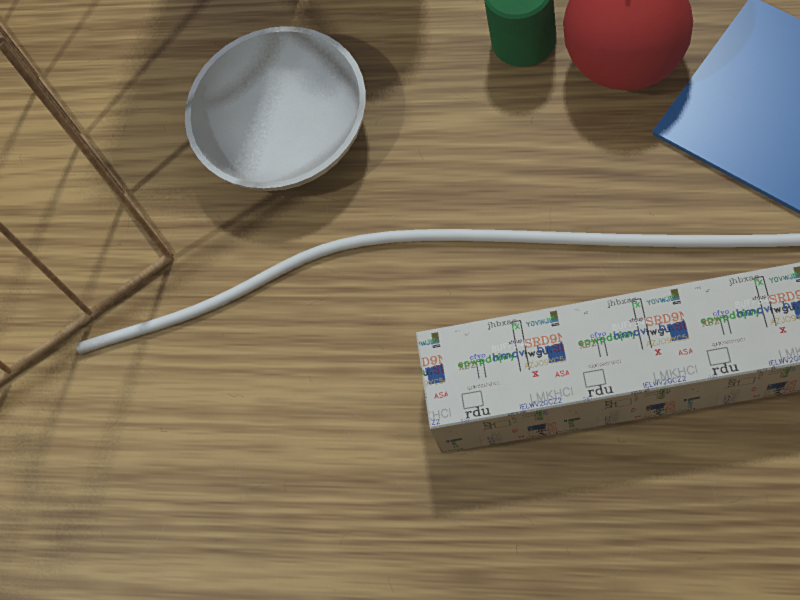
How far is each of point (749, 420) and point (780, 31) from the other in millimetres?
200

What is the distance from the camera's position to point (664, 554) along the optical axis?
554mm

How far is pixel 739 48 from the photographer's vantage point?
0.637 metres

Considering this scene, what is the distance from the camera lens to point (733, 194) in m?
0.612

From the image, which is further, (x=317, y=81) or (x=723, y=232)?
(x=317, y=81)

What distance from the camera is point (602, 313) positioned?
55.7 centimetres

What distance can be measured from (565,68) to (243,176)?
171mm

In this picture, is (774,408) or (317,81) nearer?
(774,408)

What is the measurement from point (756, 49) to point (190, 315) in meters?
0.307

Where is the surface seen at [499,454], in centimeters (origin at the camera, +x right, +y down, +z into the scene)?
(4.5, 7.0, 58.2)

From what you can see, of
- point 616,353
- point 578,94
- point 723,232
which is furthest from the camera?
point 578,94

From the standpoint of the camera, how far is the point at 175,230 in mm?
652

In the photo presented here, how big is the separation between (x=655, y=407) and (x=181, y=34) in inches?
12.87

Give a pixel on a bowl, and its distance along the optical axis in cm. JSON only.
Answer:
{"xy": [275, 108], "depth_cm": 66.5}

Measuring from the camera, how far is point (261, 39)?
0.659 meters

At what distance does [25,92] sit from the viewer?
699 millimetres

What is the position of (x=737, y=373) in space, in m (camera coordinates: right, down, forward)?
(0.141, 0.031, 0.538)

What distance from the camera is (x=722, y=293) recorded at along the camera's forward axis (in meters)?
0.552
